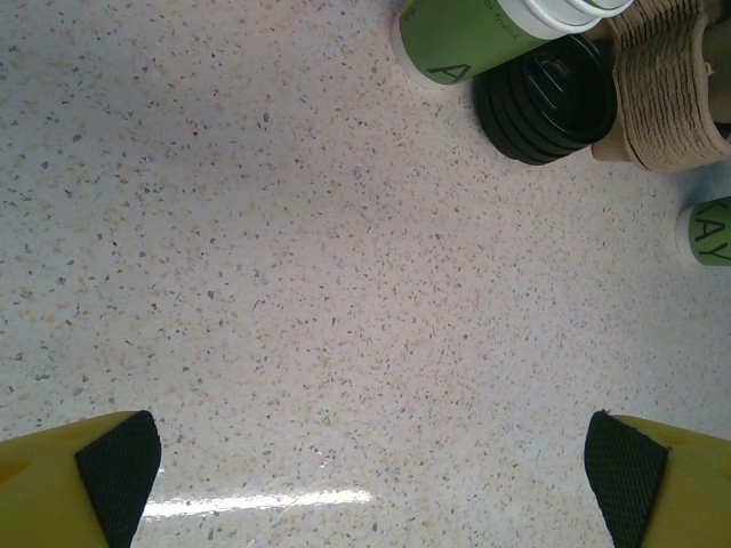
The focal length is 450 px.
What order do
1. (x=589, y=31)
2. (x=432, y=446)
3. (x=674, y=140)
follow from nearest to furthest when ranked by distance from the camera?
(x=432, y=446) < (x=674, y=140) < (x=589, y=31)

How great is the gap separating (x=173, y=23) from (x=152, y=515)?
9.89 inches

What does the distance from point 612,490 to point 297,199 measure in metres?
0.215

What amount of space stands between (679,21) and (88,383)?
44.9 centimetres

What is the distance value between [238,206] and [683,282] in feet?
1.522

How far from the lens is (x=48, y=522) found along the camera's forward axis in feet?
0.211

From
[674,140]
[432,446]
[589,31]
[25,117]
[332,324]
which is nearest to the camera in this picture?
[25,117]

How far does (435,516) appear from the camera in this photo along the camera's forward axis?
0.297 metres

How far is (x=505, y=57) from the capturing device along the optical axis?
259 millimetres

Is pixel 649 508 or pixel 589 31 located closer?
pixel 649 508

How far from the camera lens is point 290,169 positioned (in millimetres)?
260

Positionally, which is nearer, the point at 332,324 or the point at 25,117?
the point at 25,117

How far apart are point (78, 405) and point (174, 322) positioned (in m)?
0.055

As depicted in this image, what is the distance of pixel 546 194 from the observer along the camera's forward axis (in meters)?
0.366

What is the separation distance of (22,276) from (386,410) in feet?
0.678

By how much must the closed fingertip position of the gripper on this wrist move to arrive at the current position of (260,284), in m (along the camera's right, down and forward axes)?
(-0.059, -0.028, 0.155)

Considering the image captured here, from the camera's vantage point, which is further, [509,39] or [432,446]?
[432,446]

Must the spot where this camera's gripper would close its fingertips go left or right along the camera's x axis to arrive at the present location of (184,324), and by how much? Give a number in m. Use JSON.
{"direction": "left", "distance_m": 0.094}

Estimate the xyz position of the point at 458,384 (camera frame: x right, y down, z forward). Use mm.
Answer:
(65, 78, 312)

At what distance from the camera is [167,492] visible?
22.0 centimetres

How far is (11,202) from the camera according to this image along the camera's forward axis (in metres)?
0.196

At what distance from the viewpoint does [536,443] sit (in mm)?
347

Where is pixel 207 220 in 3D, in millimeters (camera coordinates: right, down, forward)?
(-84, -28, 236)

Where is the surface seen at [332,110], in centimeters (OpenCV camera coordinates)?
(-2.0, -10.1, 27.5)

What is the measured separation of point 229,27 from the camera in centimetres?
24.6

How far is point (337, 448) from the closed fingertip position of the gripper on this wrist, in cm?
18.7

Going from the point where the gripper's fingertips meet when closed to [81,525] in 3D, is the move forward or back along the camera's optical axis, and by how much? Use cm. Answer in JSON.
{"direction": "back", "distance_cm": 2.2}
